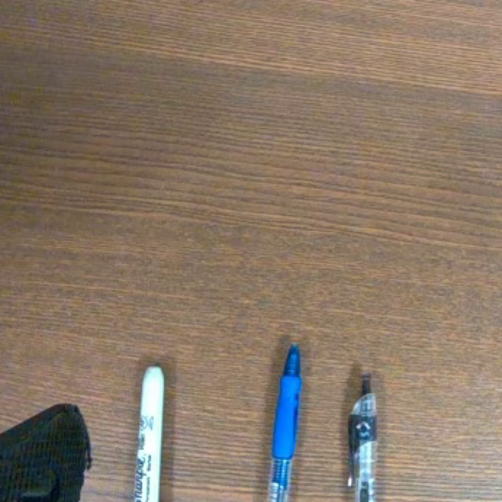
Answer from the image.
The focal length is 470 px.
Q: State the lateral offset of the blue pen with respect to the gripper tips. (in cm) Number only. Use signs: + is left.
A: 1.6
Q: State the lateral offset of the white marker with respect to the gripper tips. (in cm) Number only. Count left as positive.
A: 8.8
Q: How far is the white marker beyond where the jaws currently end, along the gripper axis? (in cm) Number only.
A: 12.1
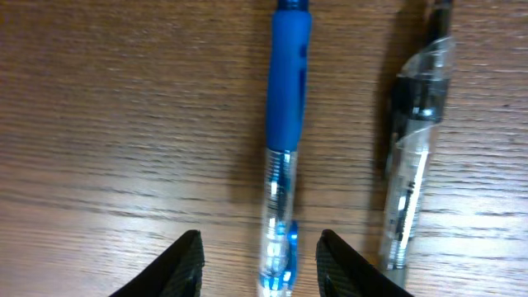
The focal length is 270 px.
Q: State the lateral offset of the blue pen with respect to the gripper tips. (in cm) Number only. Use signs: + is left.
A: -0.9
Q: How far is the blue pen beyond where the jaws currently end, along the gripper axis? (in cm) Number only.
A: 1.0
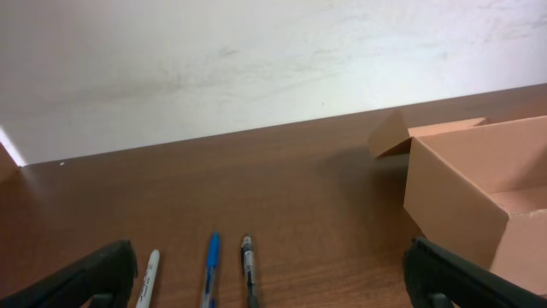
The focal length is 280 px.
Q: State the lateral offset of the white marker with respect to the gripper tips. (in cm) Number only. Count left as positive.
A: 13.0
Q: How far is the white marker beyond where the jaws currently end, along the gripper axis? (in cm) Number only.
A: 12.9
